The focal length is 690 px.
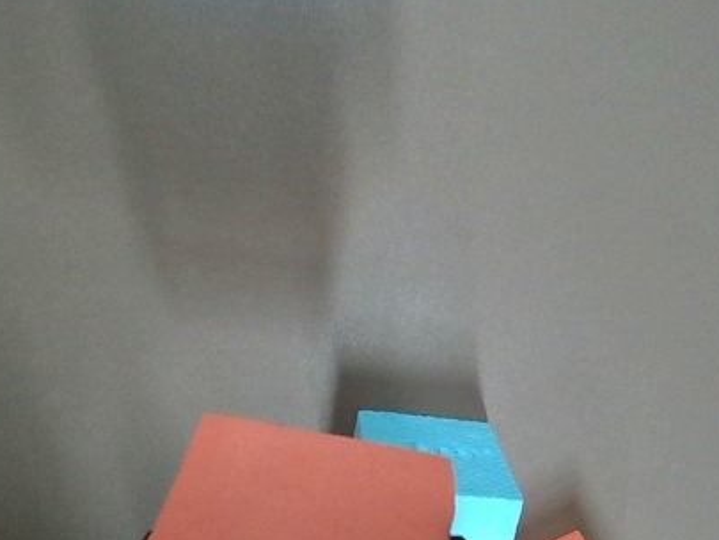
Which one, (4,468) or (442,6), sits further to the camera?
(4,468)

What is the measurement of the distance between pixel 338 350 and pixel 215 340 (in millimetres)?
51

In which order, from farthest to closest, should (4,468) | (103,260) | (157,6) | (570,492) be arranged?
(570,492)
(4,468)
(103,260)
(157,6)

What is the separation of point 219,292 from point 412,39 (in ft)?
0.396

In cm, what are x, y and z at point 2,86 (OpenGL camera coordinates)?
(-12.8, 6.6, -24.9)

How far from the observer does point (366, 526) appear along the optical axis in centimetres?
13.3

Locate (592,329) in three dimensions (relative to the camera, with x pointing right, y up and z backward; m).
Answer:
(0.099, -0.026, -0.294)

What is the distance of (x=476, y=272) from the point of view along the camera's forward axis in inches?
11.13

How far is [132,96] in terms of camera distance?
0.254 metres

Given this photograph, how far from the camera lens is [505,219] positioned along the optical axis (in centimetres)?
27.7

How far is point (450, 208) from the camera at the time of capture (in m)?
0.274

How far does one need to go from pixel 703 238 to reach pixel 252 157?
186 millimetres

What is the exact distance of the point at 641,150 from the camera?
0.274m

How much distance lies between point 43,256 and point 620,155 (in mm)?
229

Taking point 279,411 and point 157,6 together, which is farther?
point 279,411

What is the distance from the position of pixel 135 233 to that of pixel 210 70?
6.8 centimetres

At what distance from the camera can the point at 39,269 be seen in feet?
0.881

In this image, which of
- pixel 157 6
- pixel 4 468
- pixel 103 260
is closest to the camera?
pixel 157 6

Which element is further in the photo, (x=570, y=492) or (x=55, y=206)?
(x=570, y=492)

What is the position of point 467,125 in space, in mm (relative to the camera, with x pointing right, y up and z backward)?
(41, 54, -266)

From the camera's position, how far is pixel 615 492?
1.045 ft

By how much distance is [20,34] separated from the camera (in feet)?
0.805

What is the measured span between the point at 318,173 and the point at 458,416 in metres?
0.123
